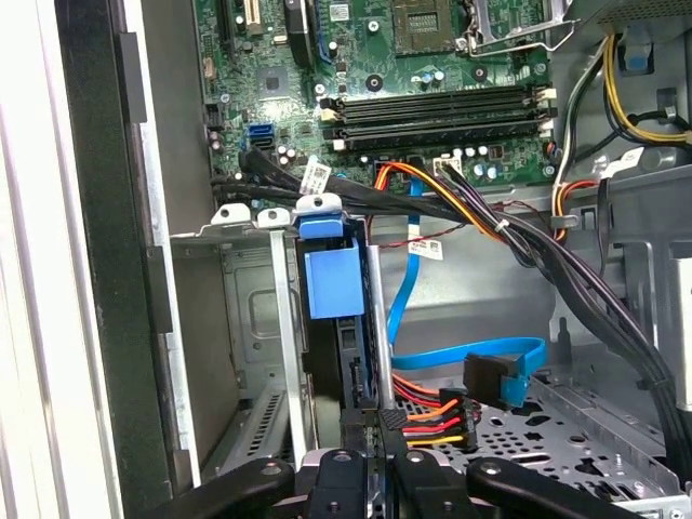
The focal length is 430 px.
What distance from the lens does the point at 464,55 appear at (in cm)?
30.2

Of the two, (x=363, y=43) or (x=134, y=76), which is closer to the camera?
(x=134, y=76)

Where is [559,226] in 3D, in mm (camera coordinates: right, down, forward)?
(146, -26, 288)

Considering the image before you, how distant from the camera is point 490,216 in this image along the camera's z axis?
25.1 cm

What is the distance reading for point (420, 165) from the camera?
0.29 m

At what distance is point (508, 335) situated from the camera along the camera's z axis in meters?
0.33

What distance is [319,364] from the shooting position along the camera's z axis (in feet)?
0.57

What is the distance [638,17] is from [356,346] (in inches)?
11.04

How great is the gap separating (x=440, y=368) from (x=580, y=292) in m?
0.14

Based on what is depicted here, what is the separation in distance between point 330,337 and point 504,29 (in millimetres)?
262

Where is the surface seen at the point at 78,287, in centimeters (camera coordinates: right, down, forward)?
(-20.3, 1.7, 32.5)

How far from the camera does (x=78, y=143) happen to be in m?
0.15

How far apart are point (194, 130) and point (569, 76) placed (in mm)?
269

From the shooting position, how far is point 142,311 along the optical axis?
15.0cm

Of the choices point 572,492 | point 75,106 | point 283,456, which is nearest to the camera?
point 572,492

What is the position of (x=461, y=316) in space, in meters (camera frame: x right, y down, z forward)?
(0.090, 0.040, 0.329)

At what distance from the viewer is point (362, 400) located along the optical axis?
0.577 feet

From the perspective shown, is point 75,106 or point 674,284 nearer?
point 75,106

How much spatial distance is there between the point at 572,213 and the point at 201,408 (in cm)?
25.5

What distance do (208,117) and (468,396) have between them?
242mm

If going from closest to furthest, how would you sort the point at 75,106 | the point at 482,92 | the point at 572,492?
the point at 572,492 < the point at 75,106 < the point at 482,92

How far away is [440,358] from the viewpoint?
21.6 centimetres

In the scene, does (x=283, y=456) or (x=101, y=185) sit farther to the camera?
(x=283, y=456)
